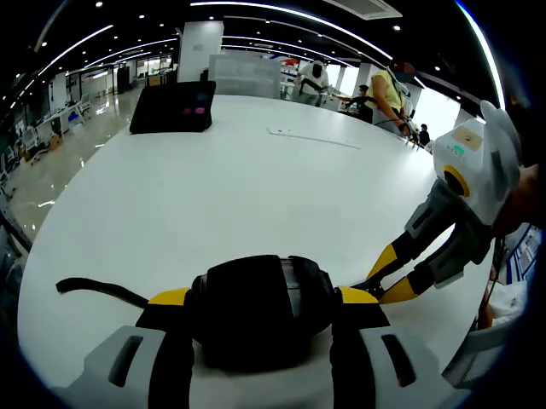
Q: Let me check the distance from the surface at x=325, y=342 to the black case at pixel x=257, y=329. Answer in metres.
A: 0.11 metres
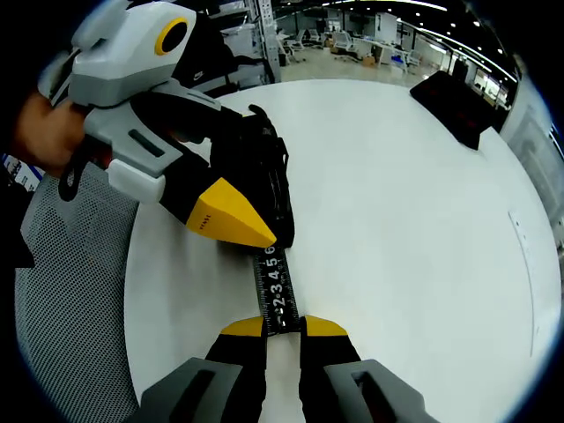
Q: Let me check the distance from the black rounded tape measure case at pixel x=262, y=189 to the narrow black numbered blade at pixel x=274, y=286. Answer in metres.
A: 0.07 metres
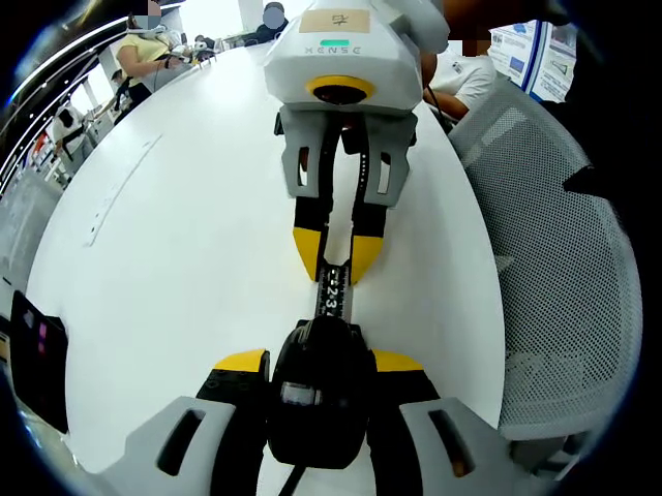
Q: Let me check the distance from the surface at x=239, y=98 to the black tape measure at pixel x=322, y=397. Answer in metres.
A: 0.56 metres
